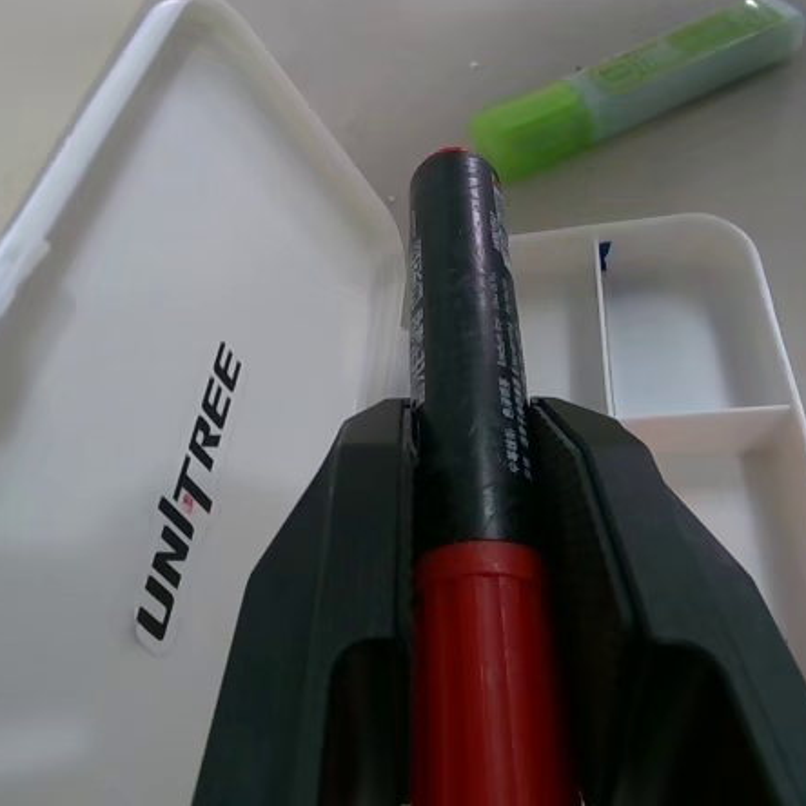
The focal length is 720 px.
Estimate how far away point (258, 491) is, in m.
0.145
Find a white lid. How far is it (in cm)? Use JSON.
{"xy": [200, 229], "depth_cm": 14.5}
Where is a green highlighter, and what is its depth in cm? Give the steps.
Position in the image: (527, 133)
Edge pixels: (626, 53), (653, 115)
Apparent size = √((653 − 626)² + (115 − 53)²) = 68 px
Physical size ≈ 2.2 cm
Distance from the camera = focal length × physical size ÷ apparent size = 720 × 2.2 ÷ 68 = 23.3 cm
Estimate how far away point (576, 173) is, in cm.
22.1
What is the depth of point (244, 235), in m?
0.158
